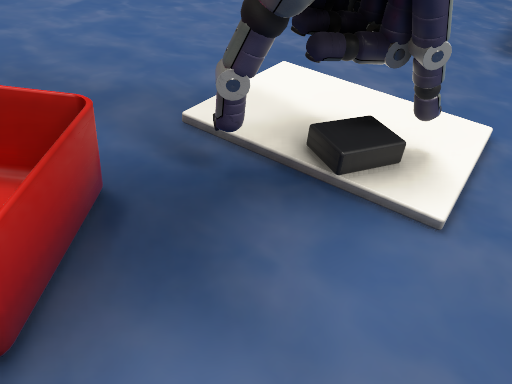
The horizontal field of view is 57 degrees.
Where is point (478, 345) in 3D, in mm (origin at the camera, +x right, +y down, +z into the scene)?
(86, 60, 181)

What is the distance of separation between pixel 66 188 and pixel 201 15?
361mm

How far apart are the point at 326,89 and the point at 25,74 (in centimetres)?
22.1

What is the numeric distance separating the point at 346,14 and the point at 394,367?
0.178 m

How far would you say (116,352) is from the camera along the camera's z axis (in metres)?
0.164

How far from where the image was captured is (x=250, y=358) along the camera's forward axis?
167 mm

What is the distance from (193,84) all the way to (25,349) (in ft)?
0.776

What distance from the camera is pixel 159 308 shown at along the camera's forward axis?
0.595ft

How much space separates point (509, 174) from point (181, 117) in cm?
21.0

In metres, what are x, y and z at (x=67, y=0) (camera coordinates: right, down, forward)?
(-0.200, -0.203, 0.496)

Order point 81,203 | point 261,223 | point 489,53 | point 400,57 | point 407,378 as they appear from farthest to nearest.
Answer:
point 489,53
point 400,57
point 261,223
point 81,203
point 407,378

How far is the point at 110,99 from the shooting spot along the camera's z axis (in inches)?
12.60

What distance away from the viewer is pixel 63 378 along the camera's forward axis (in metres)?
0.155

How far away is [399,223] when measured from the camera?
0.782 feet

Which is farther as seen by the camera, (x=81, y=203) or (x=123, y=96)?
(x=123, y=96)

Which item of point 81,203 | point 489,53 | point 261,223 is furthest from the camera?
point 489,53

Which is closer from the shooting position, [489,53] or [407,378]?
[407,378]

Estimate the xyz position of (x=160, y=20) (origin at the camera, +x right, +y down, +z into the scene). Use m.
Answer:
(-0.096, -0.173, 0.470)

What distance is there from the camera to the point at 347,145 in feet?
0.826

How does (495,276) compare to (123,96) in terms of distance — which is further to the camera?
(123,96)

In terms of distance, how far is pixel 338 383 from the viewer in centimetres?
16.2

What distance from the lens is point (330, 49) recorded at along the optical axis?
9.27 inches

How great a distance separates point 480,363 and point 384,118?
0.183 meters
